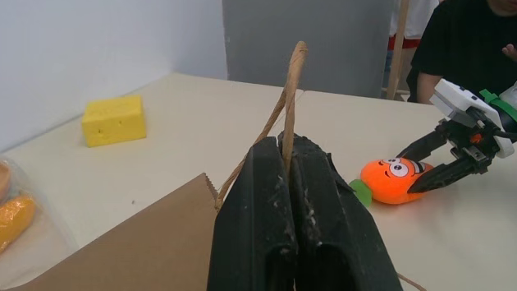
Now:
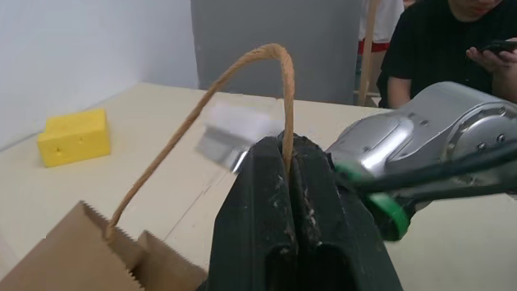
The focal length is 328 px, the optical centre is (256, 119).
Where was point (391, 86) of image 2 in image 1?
[420, 82]
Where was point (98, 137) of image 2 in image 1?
[136, 121]
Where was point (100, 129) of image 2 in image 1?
[137, 114]
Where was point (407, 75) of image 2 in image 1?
[438, 71]
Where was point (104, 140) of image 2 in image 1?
[141, 124]
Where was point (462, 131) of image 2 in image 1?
moved
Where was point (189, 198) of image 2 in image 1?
[220, 180]
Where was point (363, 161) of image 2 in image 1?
moved
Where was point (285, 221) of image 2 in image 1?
on the gripper
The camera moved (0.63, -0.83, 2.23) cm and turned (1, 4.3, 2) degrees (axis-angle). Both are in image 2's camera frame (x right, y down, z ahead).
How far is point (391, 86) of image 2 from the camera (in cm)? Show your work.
In image 1: (420, 82)
Lens distortion: small
Without the rotation = (420, 82) rotated by (-1, -4.3, -2) degrees = (389, 84)
Parallax in x = 389 - 391 = -2 px, too small to triangulate
Depth by eye ≈ 95.4 cm
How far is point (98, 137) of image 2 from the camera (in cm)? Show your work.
In image 1: (136, 121)
Lens distortion: small
Without the rotation = (136, 121) rotated by (-1, -4.3, -2) degrees = (107, 132)
Parallax in x = 107 - 98 = 9 px, too small to triangulate
Depth by eye ≈ 55.6 cm
